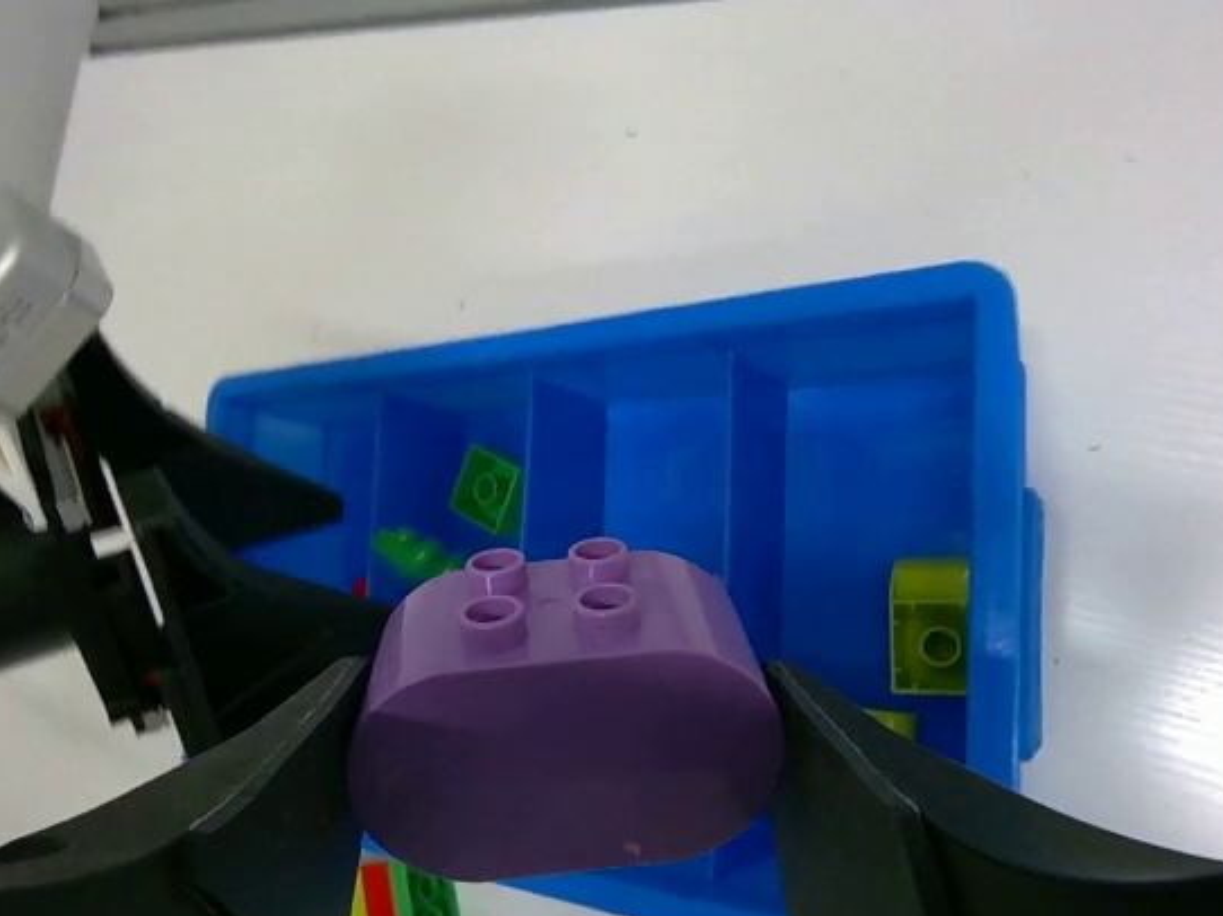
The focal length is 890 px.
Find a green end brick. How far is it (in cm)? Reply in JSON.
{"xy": [926, 587], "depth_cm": 29.8}
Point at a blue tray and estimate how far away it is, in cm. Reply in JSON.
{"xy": [806, 438], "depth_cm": 34.5}
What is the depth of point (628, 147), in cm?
40.5
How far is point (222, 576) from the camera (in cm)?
24.4
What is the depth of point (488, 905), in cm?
41.3
